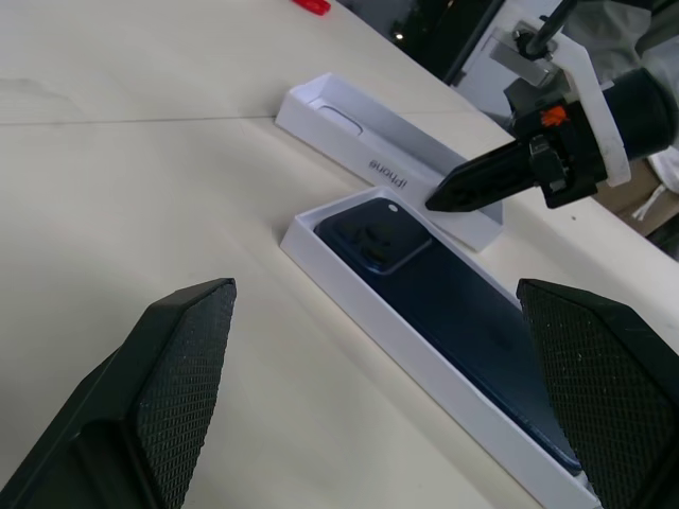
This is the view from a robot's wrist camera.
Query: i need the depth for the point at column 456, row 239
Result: Roughly 30.3 cm from the viewpoint.
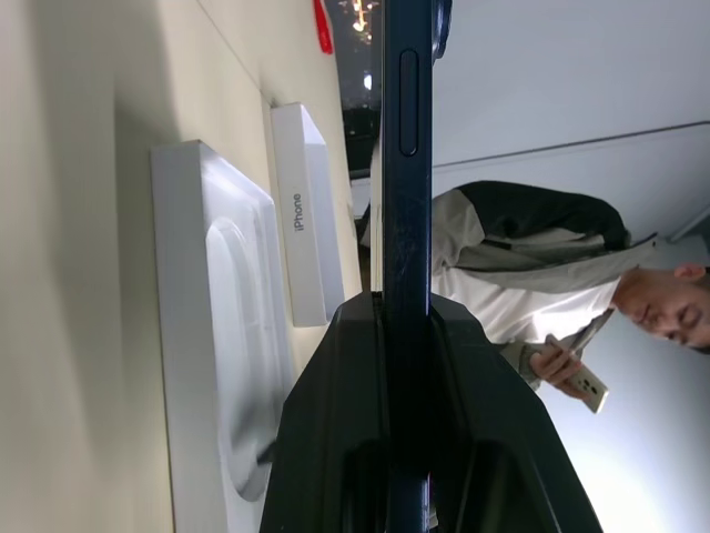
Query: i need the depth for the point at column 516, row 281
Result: Roughly 89.5 cm from the viewpoint.
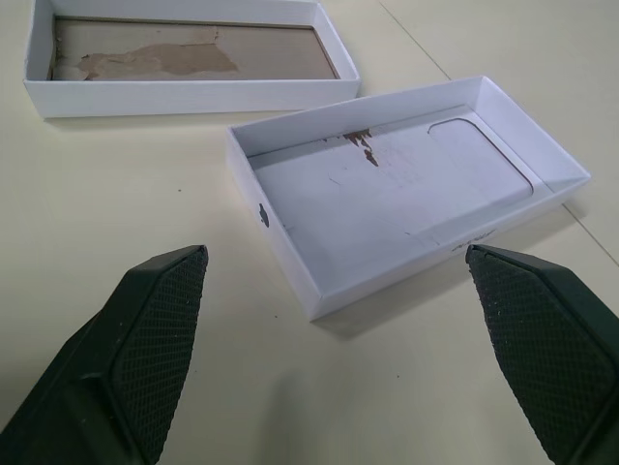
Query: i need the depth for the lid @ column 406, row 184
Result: Roughly 22.1 cm from the viewpoint.
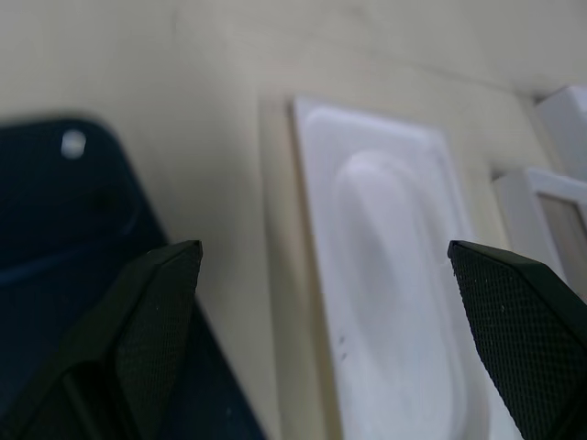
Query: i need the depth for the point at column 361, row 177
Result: Roughly 16.8 cm from the viewpoint.
